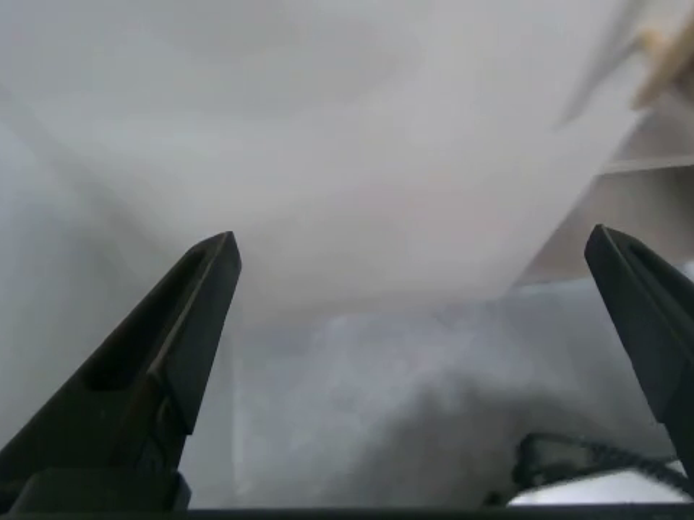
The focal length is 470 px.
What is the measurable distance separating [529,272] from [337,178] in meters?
0.425

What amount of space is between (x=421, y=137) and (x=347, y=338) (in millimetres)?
495

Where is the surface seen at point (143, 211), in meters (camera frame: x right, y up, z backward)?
(-0.139, 0.033, -0.337)

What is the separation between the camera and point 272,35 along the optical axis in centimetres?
21.3

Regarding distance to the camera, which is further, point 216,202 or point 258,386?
point 258,386

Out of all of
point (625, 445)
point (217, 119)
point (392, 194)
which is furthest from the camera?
point (625, 445)

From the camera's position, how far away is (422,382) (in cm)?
72.6

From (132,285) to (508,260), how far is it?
0.398 m

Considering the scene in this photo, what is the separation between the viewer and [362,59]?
234 mm

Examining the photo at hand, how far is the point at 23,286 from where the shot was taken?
0.308 m

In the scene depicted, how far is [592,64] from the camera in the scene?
10.17 inches

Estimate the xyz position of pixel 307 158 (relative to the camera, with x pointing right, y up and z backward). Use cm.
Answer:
(-2.5, 6.5, -30.7)

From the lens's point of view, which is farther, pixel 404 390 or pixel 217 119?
pixel 404 390

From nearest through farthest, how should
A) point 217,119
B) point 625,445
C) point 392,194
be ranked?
1. point 217,119
2. point 392,194
3. point 625,445

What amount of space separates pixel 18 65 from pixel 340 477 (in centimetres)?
62.9

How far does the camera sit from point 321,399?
72.1cm

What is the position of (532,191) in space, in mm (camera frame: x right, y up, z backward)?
(159, 59, -398)

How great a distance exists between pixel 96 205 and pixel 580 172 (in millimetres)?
363

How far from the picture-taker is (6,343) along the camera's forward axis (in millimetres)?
291

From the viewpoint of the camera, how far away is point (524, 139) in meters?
0.322

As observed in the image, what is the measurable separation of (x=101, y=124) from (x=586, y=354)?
28.89 inches

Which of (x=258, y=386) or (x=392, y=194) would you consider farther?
(x=258, y=386)

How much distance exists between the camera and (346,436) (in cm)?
70.2
